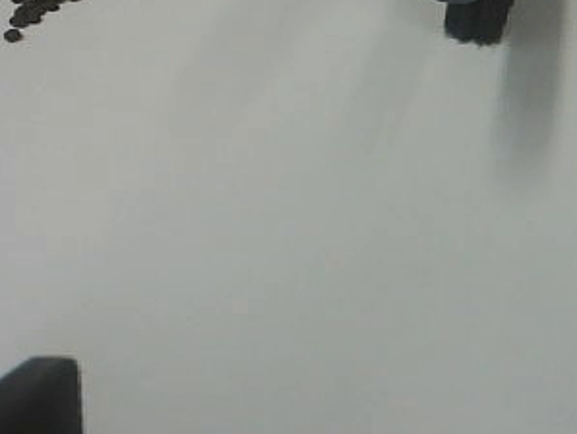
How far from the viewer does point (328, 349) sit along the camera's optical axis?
0.427 m

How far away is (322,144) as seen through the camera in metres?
0.511

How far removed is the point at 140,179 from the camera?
0.503 meters

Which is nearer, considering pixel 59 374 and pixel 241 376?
pixel 59 374

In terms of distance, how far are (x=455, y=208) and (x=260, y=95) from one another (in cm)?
13.4

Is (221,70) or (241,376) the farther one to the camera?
(221,70)

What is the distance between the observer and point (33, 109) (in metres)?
0.544

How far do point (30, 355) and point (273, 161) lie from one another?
0.151m

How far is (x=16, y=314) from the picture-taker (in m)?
0.452

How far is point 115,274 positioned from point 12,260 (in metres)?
0.050

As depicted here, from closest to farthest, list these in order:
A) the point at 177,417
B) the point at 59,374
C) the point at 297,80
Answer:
1. the point at 59,374
2. the point at 177,417
3. the point at 297,80

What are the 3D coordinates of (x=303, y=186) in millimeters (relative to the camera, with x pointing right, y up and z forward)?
(7, 15, 491)

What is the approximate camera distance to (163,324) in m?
0.442

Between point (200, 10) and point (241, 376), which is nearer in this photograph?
point (241, 376)

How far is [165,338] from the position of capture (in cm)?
43.8

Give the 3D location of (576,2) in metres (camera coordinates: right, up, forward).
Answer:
(0.177, 0.132, 0.579)

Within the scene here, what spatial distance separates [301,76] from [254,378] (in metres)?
0.197

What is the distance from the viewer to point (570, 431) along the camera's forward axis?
392 mm

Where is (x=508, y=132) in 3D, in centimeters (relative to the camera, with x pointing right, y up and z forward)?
(11.7, 4.5, 50.7)

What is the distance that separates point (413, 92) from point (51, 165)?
19.6cm

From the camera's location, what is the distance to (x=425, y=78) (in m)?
0.541

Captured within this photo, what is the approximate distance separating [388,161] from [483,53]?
0.104m

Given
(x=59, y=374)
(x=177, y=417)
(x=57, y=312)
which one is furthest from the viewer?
(x=57, y=312)
